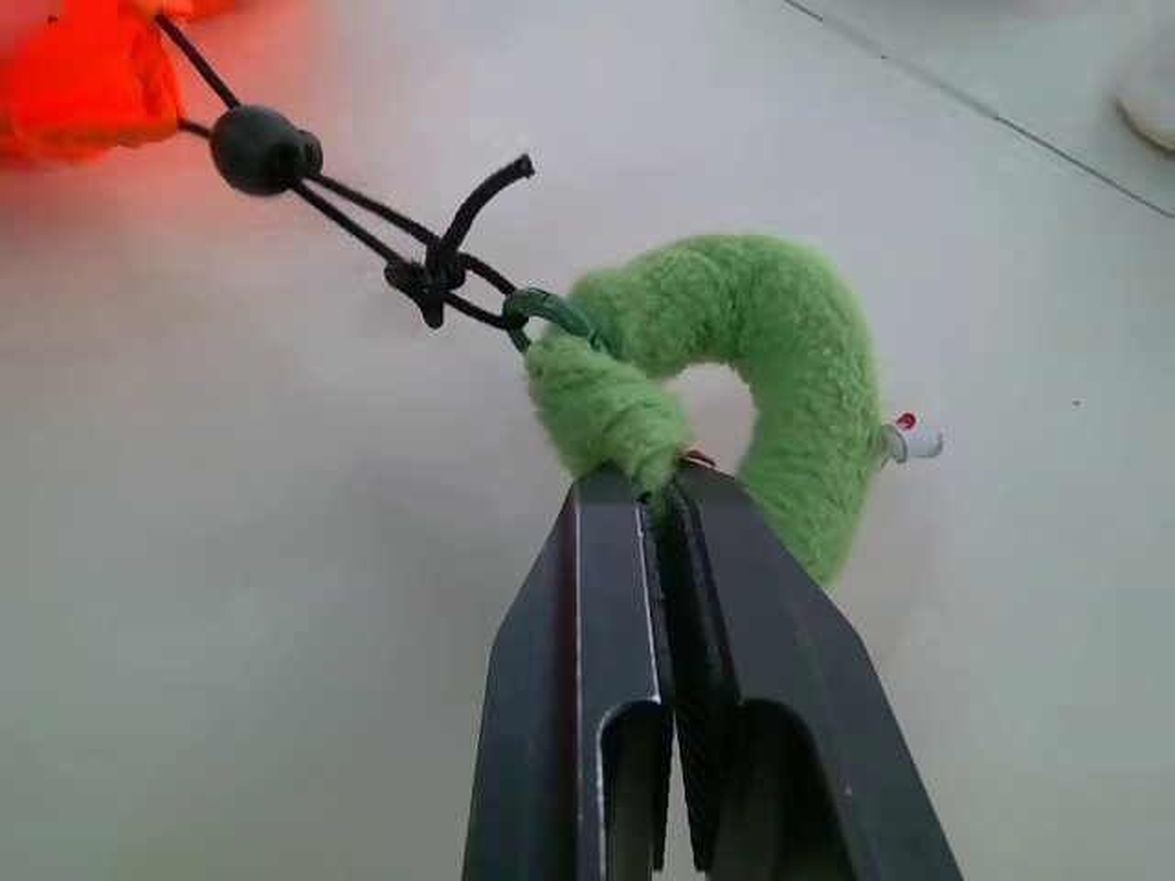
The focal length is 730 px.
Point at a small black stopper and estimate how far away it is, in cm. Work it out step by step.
Position in the image: (263, 155)
Edges: (239, 189), (285, 118)
Apparent span = √((285 − 239)² + (189 − 118)²) = 85 px
True span ≈ 1.7 cm
Depth = focal length × true span / apparent span = 730 × 1.7 / 85 = 14.6 cm
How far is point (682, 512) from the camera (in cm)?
7.8
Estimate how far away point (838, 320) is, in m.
0.111
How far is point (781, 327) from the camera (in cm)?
11.3
